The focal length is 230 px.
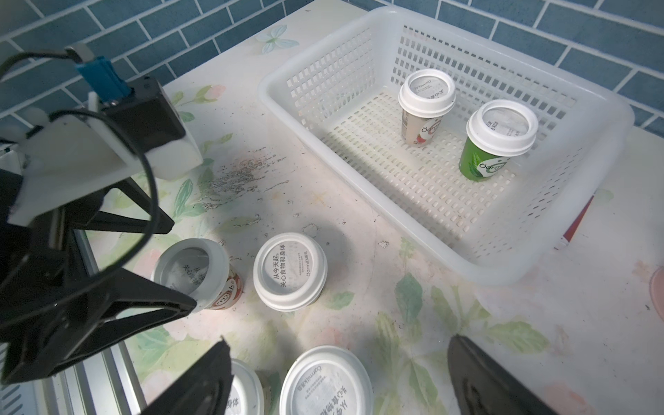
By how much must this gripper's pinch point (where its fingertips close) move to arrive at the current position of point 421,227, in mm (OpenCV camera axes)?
(73, -40, 104)

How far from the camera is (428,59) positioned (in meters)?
0.36

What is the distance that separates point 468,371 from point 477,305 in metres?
0.22

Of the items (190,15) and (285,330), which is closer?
(285,330)

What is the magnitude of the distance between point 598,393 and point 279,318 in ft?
1.06

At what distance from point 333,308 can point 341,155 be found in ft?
0.70

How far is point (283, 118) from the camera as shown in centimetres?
27.2

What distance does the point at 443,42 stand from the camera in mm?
334

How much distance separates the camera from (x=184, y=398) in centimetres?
6.7

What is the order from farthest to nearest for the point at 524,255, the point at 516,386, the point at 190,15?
the point at 190,15
the point at 524,255
the point at 516,386

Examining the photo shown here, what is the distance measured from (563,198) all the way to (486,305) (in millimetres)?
127

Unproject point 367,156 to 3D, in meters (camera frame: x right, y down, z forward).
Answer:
(0.051, -0.083, 0.365)

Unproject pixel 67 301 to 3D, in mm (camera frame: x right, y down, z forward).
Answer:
(-141, 43, 123)

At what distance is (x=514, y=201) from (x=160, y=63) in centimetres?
73.9

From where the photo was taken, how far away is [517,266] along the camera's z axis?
17.7 centimetres

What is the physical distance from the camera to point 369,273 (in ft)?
0.95

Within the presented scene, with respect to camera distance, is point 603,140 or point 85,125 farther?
point 603,140

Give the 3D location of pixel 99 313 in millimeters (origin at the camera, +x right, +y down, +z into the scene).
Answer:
(-134, 52, 132)

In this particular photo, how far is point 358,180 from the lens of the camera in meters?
0.23

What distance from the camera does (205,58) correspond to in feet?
1.93

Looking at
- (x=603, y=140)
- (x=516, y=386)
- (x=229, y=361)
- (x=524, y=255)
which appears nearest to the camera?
(x=516, y=386)

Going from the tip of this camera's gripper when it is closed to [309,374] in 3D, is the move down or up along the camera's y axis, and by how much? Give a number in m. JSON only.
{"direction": "down", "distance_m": 0.068}

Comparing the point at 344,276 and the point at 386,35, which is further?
the point at 386,35

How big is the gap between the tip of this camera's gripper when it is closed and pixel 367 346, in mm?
182

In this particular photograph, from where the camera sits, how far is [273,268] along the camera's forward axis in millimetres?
227

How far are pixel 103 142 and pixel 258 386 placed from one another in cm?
19.1

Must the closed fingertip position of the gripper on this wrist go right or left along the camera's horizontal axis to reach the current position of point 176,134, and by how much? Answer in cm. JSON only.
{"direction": "left", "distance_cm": 9.9}
